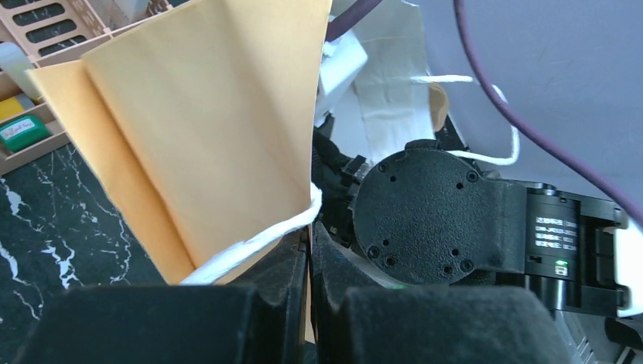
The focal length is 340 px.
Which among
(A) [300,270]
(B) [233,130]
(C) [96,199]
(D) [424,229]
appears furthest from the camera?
(C) [96,199]

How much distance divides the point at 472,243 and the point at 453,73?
2.270 ft

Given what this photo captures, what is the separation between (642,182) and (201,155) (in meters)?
0.725

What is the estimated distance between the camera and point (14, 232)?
38.0 centimetres

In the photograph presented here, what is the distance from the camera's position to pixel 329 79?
0.579ft

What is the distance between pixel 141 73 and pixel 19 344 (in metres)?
0.407

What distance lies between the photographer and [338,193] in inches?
8.33

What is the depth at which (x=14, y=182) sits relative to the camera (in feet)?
1.267

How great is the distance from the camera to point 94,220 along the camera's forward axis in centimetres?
41.7

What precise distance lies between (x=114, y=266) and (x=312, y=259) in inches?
16.74

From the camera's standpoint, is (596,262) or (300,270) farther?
(596,262)

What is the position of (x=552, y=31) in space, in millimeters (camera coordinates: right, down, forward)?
(382, -249, 556)

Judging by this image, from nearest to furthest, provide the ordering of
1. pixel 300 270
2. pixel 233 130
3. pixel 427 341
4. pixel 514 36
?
1. pixel 427 341
2. pixel 300 270
3. pixel 233 130
4. pixel 514 36

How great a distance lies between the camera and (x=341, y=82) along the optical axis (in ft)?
0.604

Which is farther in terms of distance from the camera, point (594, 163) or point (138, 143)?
point (594, 163)

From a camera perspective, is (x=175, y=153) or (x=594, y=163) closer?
(x=175, y=153)

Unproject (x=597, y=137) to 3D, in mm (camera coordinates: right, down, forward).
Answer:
(480, -78, 585)

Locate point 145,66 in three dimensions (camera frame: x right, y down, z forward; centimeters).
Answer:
(-8.7, -5.7, 16.2)

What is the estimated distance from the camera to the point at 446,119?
735 mm

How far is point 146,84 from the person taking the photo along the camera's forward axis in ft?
0.538

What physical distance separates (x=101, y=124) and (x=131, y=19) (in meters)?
0.298

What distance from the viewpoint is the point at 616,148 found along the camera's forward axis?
57.3 centimetres

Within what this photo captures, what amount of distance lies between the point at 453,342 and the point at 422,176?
4.43 inches
